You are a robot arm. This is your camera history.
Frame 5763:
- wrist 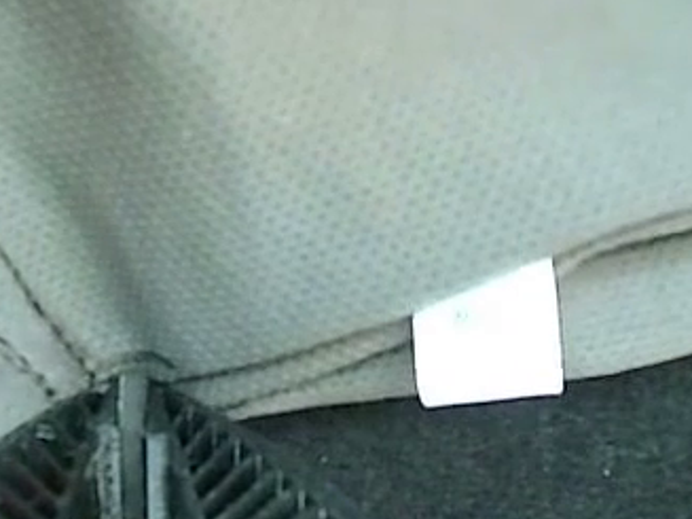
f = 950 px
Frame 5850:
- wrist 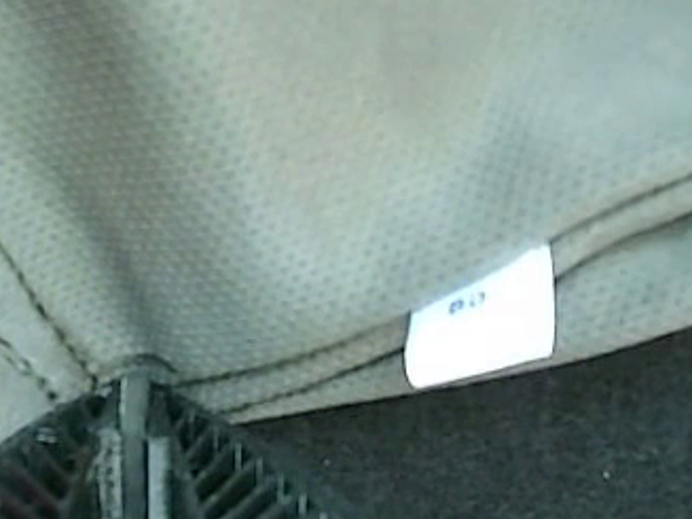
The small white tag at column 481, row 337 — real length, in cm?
2.5 cm.

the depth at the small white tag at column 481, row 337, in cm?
15.5 cm.

